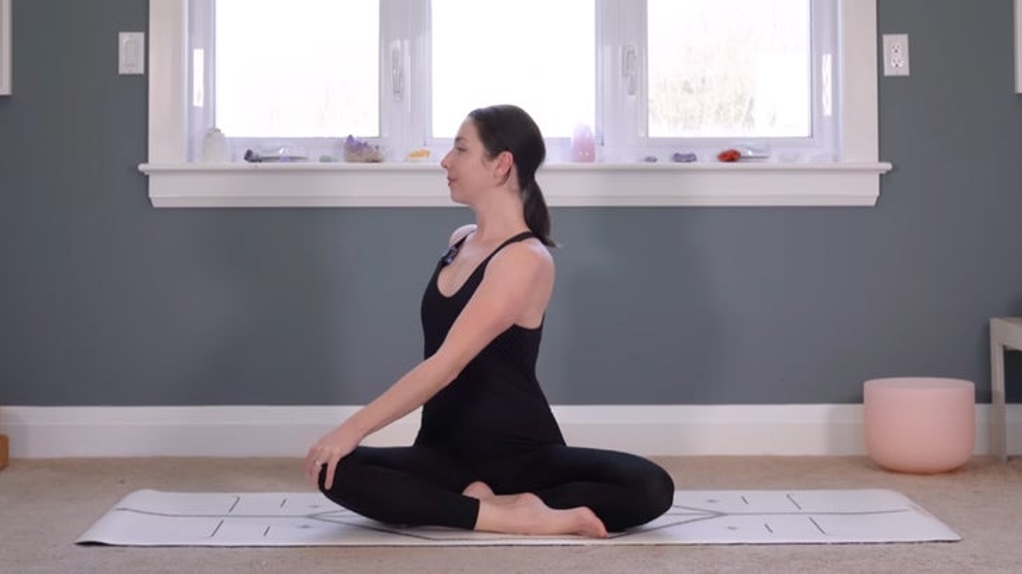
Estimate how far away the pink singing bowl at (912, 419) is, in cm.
345.9
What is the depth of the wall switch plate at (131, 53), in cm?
377.0
